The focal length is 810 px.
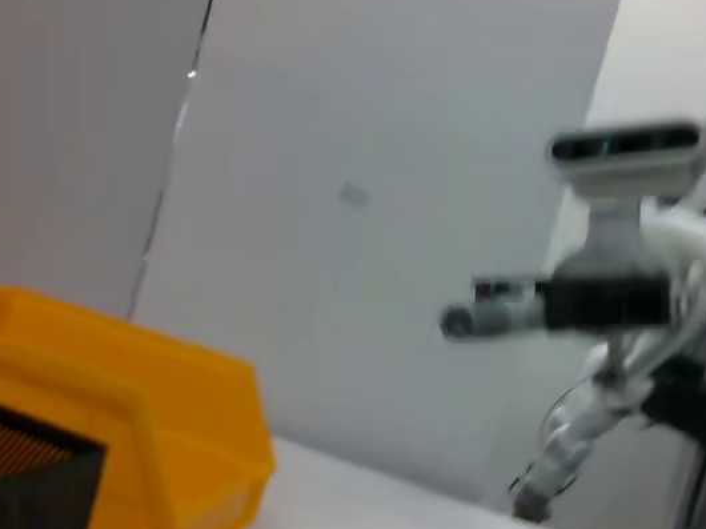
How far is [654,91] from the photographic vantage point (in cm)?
241.4

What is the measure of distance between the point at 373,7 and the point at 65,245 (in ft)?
1.258

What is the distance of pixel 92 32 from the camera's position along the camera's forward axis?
26.63 inches

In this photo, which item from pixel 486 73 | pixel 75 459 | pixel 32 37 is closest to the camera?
pixel 75 459

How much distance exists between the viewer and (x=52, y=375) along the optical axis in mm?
406

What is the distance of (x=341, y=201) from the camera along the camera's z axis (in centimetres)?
84.1

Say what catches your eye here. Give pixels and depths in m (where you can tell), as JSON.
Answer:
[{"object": "pen holder", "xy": [3, 495], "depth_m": 0.271}, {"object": "art knife", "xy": [482, 319]}, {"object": "trash can", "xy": [137, 401], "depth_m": 0.391}]

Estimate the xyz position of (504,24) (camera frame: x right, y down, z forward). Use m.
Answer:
(0.150, -0.238, 0.816)

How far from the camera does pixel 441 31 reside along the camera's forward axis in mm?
824

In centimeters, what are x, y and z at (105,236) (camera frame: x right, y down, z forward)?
(-23.6, -2.7, 78.1)

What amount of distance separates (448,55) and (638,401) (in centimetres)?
130.7

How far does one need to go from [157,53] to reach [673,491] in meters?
1.760

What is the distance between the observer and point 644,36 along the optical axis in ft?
7.924

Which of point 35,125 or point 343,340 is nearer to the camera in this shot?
point 35,125

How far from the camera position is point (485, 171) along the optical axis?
821mm

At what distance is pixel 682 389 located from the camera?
192.0cm

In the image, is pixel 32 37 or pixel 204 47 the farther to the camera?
pixel 204 47

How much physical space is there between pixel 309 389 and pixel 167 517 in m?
0.459
